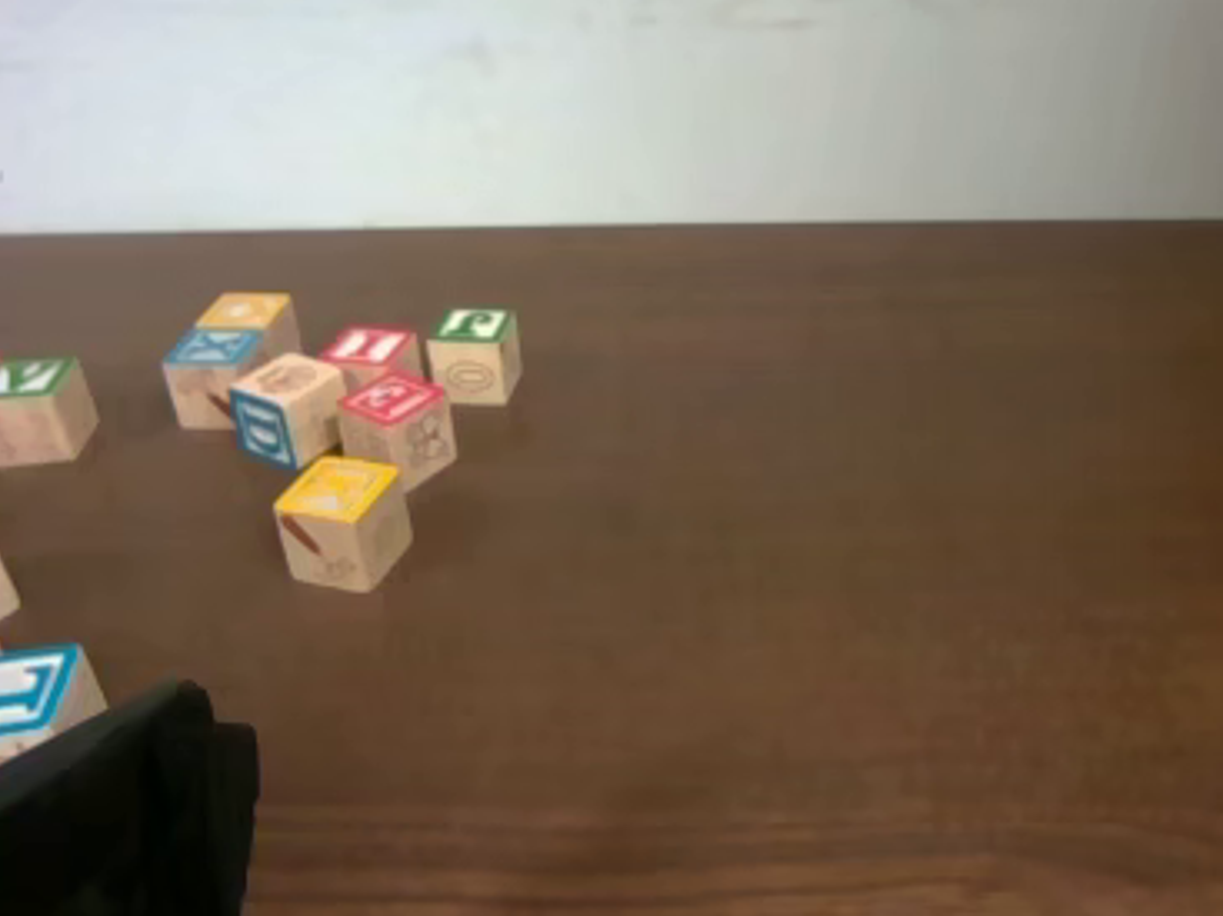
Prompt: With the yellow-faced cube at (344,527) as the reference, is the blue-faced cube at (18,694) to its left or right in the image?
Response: left

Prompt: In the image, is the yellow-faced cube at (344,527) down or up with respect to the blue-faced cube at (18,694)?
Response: up

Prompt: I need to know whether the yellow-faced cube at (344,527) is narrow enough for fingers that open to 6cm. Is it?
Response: yes

